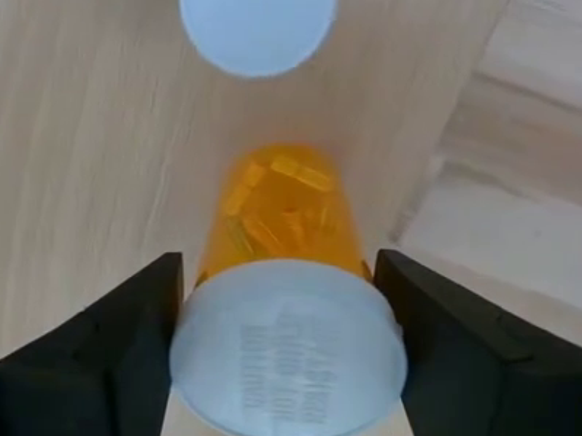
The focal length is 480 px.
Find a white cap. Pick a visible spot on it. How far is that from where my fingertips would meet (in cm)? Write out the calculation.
Where the fingertips would meet: pixel (273, 272), depth ≈ 10.9 cm
White cap: pixel (288, 356), depth ≈ 8.1 cm
Ahead = object depth - fingertip depth = 8.1 - 10.9 = -2.8 cm
Right of the fingertips ≈ 0.0 cm
Down from the fingertips ≈ 1.0 cm
Distance = √(ahead² + right² + down²) = √((-2.8)² + 0.0² + 1.0²) = 3.0 cm
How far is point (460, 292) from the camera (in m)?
0.082
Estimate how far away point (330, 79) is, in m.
0.142
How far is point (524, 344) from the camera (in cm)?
6.3
